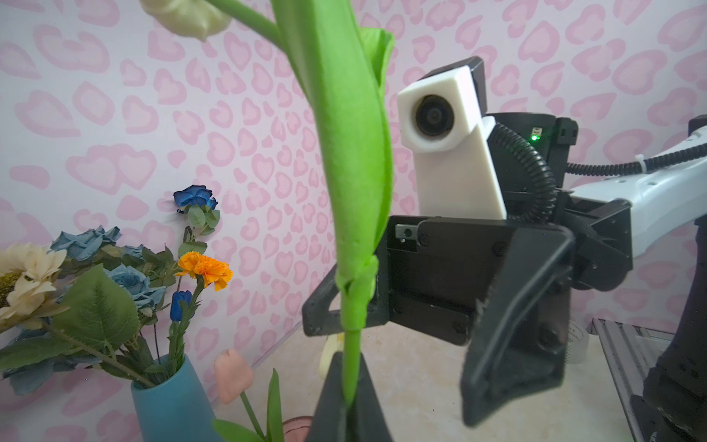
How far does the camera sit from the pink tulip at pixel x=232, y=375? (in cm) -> It's about 24 cm away.
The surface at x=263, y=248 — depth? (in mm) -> The surface at x=263, y=248 sits about 684 mm away.
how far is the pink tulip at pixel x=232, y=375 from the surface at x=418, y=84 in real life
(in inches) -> Somewhere around 11 in.
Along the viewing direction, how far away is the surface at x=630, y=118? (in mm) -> Approximately 536 mm.
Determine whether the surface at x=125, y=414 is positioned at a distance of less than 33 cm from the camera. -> no
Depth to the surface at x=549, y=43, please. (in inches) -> Roughly 22 in from the viewpoint.
